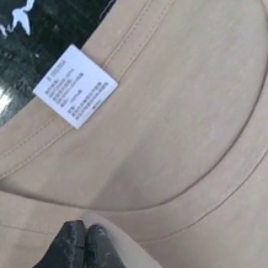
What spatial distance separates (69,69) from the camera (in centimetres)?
23.8

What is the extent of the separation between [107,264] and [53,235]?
0.485ft

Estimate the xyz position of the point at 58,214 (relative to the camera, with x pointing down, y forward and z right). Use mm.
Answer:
(42, 245, -40)

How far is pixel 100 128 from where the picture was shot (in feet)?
0.806

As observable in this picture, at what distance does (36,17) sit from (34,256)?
0.122 m

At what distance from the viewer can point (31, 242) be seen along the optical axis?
243 millimetres

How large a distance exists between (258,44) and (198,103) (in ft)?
0.139

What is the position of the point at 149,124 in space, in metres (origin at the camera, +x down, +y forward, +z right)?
(-0.004, 0.249, 0.007)

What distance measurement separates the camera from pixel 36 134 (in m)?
0.242

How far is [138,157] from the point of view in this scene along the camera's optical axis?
25.1cm

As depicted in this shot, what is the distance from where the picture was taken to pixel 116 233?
250 mm

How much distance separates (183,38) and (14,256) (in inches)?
5.55

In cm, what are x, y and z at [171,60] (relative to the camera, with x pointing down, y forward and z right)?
(-3.6, 24.8, 1.8)

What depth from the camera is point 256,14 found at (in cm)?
25.2

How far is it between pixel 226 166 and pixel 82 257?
0.157 m

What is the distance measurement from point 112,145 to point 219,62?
6.9 centimetres

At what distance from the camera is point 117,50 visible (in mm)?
243

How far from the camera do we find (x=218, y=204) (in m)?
0.258
